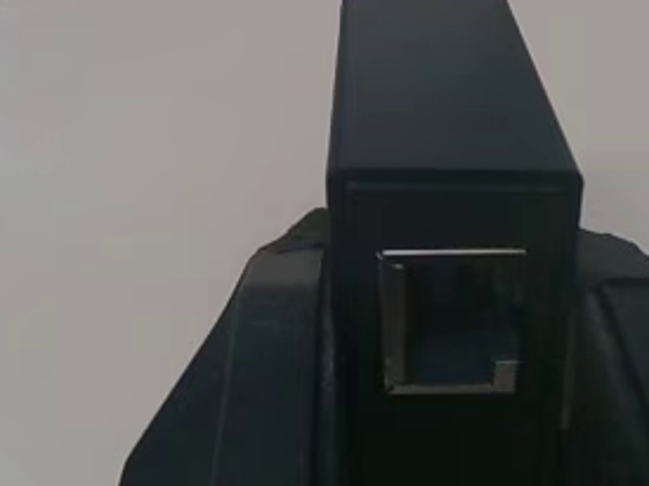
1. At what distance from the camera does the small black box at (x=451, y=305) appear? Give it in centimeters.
7.5
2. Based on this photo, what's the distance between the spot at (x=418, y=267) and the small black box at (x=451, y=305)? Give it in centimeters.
0.4
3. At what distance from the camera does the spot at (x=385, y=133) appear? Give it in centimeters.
7.8
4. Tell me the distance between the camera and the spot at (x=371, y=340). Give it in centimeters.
7.6
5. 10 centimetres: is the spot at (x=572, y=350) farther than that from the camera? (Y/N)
N.
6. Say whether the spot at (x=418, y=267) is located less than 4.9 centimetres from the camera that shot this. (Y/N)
N.
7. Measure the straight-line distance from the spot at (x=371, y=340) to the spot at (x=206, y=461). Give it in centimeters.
1.8
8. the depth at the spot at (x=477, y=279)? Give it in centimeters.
7.4
